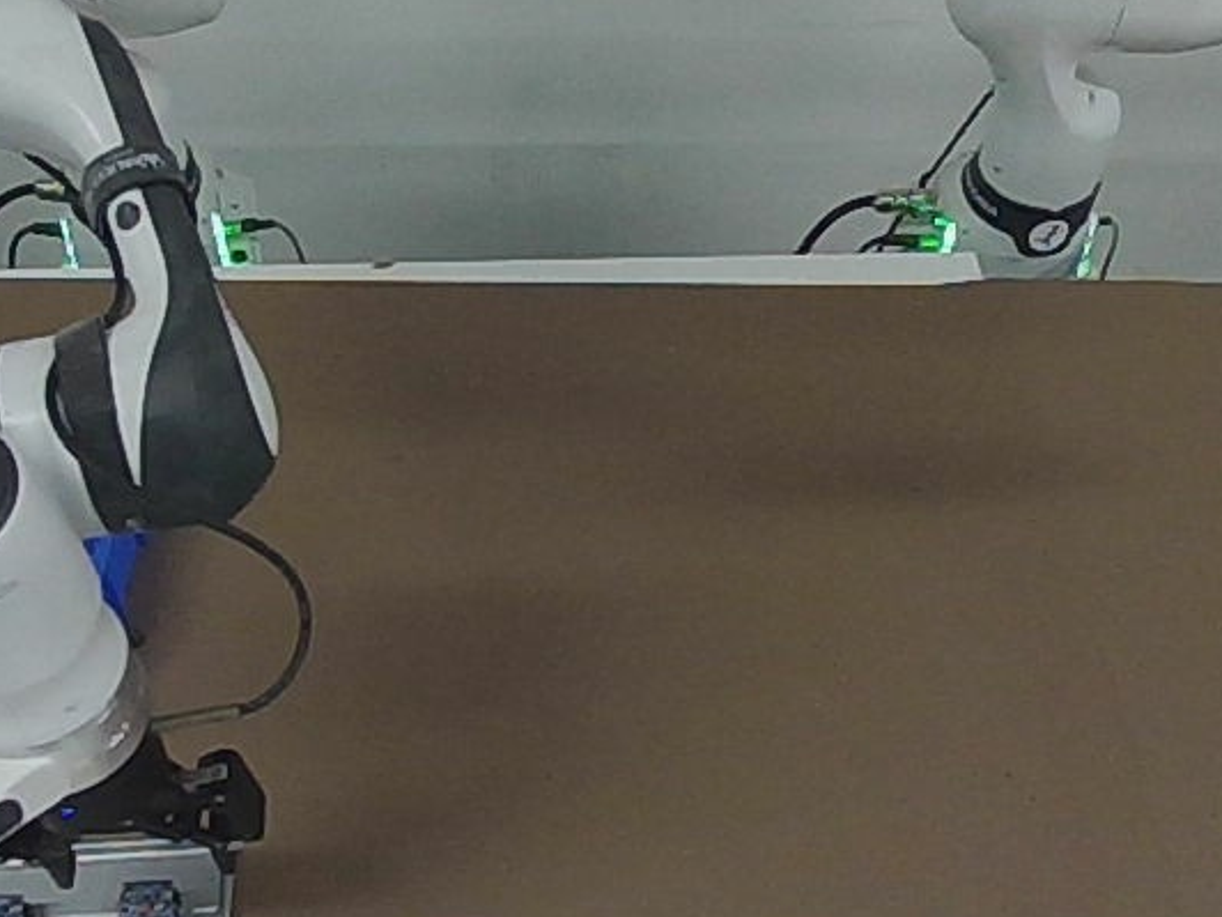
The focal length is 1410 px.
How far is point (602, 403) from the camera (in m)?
1.164
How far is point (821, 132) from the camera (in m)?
1.898
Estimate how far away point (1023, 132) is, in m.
1.239
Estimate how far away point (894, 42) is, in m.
1.785
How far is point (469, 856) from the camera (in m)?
0.929
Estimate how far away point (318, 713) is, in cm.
99.0
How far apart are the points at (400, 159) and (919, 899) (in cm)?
132.8
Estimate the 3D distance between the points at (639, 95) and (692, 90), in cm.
6.9
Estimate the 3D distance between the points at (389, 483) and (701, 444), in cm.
25.2
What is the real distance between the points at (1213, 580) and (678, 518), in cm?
40.5
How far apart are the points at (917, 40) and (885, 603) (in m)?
1.026
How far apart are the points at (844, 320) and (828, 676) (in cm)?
35.9
